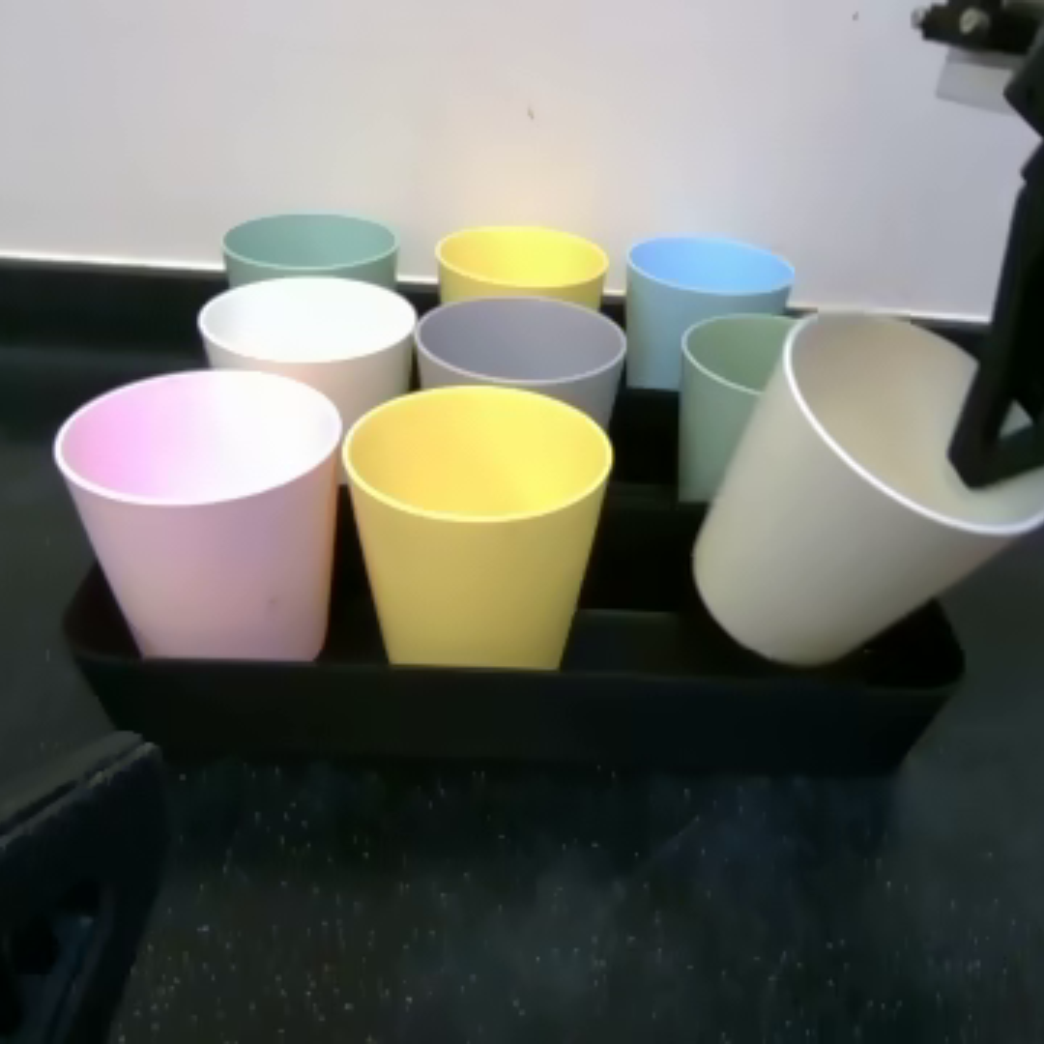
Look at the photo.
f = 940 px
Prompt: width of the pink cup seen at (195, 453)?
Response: approximately 2.6 inches

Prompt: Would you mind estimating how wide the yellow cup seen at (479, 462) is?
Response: approximately 2.5 inches

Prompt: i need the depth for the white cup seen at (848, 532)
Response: approximately 9.4 inches

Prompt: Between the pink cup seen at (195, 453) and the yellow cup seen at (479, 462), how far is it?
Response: approximately 3.4 inches

